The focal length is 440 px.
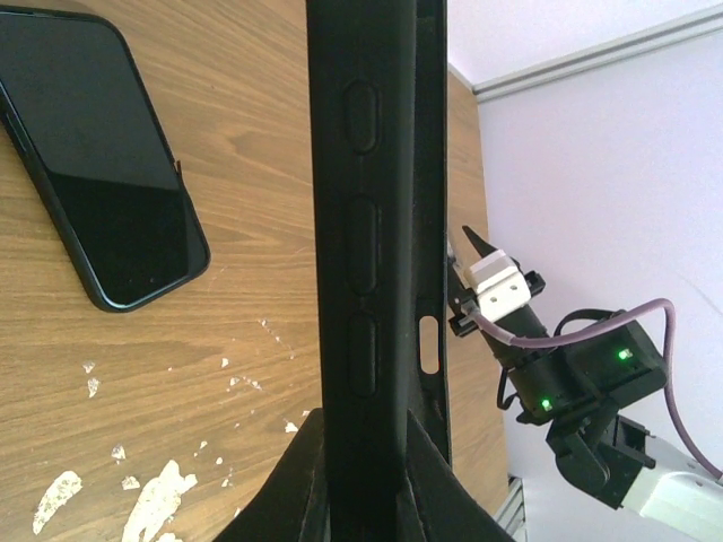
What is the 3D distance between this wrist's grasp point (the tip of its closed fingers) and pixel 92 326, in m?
0.194

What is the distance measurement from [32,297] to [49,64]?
0.113m

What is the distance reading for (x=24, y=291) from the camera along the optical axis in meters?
0.206

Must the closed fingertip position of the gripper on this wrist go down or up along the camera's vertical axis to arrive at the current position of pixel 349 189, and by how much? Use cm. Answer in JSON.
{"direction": "up", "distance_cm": 4.4}

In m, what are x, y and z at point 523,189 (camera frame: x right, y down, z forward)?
(0.298, -0.158, 0.804)

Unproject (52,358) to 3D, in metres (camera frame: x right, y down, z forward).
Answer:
(-0.149, 0.040, 0.213)

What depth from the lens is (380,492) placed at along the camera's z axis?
6.3 centimetres

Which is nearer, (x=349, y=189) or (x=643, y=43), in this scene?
(x=349, y=189)

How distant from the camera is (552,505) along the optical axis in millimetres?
786

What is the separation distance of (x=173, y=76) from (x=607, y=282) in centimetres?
71.1

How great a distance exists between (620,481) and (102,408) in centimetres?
42.4

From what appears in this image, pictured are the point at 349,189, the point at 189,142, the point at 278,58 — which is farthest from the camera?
the point at 278,58

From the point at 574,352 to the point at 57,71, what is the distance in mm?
421

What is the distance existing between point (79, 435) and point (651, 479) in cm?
44.4

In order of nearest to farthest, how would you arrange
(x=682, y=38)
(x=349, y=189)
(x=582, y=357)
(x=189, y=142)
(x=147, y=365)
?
(x=349, y=189) < (x=147, y=365) < (x=189, y=142) < (x=582, y=357) < (x=682, y=38)

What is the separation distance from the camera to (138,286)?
24.0 cm

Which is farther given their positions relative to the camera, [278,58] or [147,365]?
[278,58]

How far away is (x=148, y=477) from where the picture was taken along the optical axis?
0.812 feet

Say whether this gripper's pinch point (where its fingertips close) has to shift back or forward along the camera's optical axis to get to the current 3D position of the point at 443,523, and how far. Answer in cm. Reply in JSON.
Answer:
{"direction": "back", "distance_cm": 4.2}

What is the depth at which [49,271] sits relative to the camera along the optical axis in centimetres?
21.5

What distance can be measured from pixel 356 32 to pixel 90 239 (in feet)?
0.720

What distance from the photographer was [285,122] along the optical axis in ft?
1.200

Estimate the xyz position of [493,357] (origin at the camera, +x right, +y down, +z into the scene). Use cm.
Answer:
(22.4, 13.7, 74.3)

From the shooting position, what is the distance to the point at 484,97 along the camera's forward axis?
2.734 ft

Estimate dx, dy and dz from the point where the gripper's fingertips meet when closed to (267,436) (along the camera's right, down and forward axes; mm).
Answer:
(-68, 83, 227)

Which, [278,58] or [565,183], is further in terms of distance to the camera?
[565,183]

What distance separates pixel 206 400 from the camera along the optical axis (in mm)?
283
